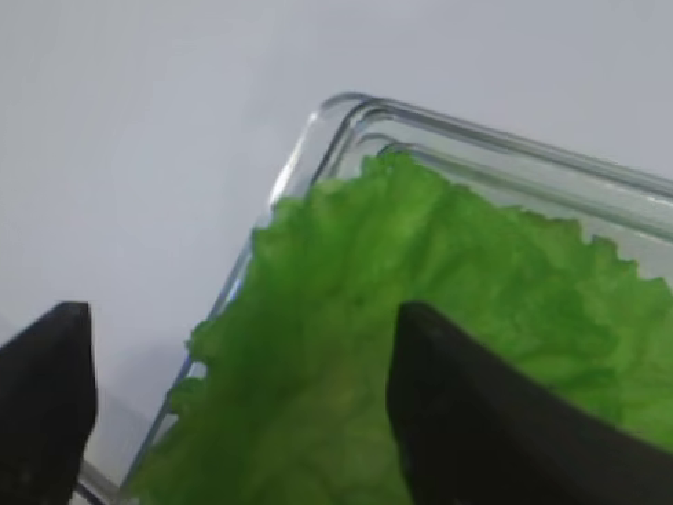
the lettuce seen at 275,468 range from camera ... 140 mm
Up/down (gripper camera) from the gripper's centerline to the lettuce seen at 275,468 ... down
